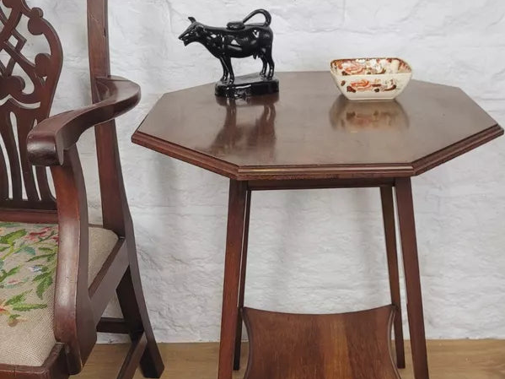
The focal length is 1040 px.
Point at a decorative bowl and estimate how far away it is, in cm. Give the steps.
Location: (370, 78)
Edges: (333, 77), (410, 78)
Apparent span = √((410 - 333)² + (78 - 77)²) = 77 px
Physical span ≈ 13.8 cm
Depth = focal length · physical span / apparent span = 1040 · 13.8 / 77 = 186.4 cm
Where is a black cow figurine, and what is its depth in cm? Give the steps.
Location: (239, 49)
Edges: (192, 16), (275, 91)
Apparent span = √((275 - 192)² + (91 - 16)²) = 112 px
Physical span ≈ 20.1 cm
Depth = focal length · physical span / apparent span = 1040 · 20.1 / 112 = 186.6 cm
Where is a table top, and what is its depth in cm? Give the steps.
Location: (317, 129)
Edges: (135, 132), (502, 129)
Apparent span = √((502 - 135)² + (132 - 129)²) = 367 px
Physical span ≈ 59.9 cm
Depth = focal length · physical span / apparent span = 1040 · 59.9 / 367 = 169.7 cm
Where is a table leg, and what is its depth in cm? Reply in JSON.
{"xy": [227, 337], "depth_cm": 177.0}
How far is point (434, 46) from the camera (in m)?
2.13
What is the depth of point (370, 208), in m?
2.27
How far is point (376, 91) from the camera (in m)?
1.85
